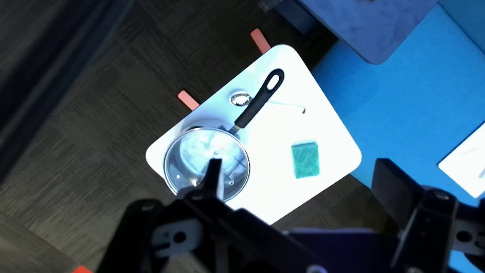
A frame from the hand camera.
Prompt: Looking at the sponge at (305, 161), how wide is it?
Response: 61 mm

